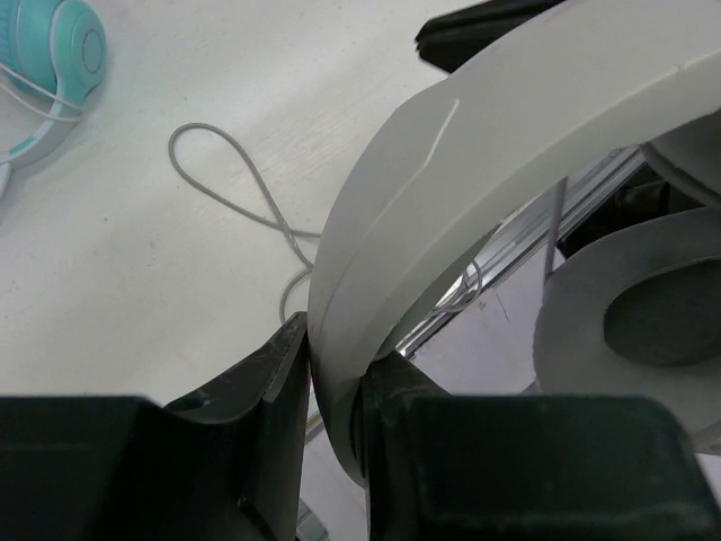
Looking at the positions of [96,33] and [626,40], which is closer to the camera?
[626,40]

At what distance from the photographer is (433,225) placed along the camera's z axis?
3.32 inches

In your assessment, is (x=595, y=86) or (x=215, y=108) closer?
(x=595, y=86)

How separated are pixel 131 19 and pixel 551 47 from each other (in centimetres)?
44.4

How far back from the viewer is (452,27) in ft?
0.642

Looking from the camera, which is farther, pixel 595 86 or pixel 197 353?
pixel 197 353

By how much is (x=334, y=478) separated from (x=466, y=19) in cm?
39.9

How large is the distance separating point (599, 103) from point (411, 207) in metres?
0.036

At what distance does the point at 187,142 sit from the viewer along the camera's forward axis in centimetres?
41.1

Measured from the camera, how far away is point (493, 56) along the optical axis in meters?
0.086

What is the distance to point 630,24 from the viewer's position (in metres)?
0.070

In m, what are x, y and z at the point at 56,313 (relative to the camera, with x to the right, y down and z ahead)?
(-0.260, 0.034, 0.385)

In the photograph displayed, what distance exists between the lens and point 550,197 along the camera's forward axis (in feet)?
1.608

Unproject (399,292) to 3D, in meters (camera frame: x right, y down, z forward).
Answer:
(0.009, 0.003, 0.088)

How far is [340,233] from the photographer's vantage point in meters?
0.111

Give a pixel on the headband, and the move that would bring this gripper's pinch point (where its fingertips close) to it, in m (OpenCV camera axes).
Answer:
(484, 147), offset (0.030, -0.040, -0.068)

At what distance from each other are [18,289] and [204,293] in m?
0.155

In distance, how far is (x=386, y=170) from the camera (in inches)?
4.04

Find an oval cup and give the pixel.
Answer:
(631, 327)
